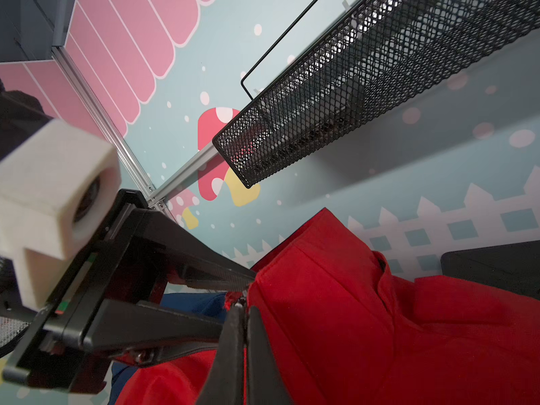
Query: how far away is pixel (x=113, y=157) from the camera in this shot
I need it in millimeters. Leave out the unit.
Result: 78
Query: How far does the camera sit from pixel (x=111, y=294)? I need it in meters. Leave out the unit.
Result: 0.112
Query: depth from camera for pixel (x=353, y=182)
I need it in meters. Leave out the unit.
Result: 0.450
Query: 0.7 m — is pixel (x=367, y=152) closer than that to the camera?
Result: Yes
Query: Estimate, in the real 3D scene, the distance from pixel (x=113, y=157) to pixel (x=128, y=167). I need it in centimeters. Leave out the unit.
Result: 76.3
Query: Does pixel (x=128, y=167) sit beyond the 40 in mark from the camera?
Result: No
